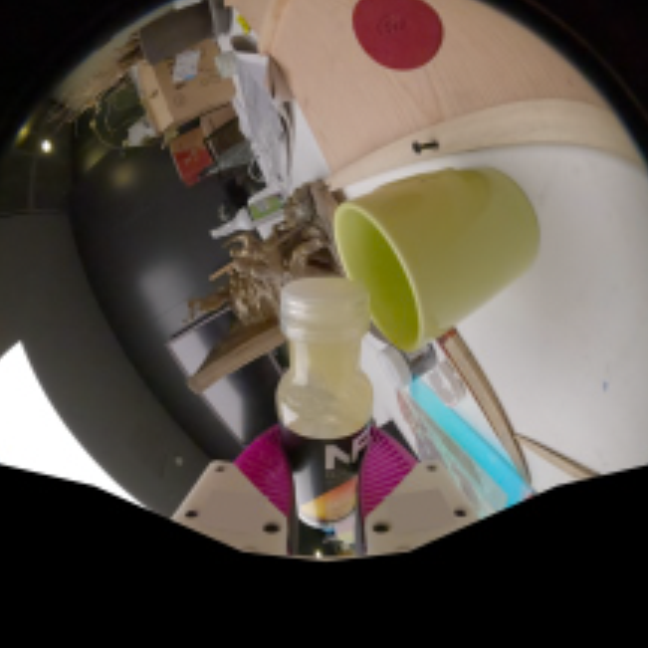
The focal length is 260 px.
Which one is more distant from the lens: the yellow-green cup located at <434, 252> or point <165, 252>?
Options: point <165, 252> | the yellow-green cup located at <434, 252>
point <165, 252>
What's the spatial distance between the yellow-green cup located at <434, 252> and point <186, 186>?
Options: 256 centimeters | 871 centimeters | 472 centimeters | 1606 centimeters
256 centimeters
I'm trying to tell which is farther from the camera, point <249, 249> or point <204, 341>.
Options: point <249, 249> | point <204, 341>
point <204, 341>
Length of the straight line joining point <437, 225> and point <213, 437>?
Options: 494 centimeters | 329 centimeters
329 centimeters
Point <213, 437> vs point <183, 338>: how much deeper into the scene is the first?
Options: 180 centimeters | 48 centimeters | 93 centimeters | 25 centimeters
48 centimeters
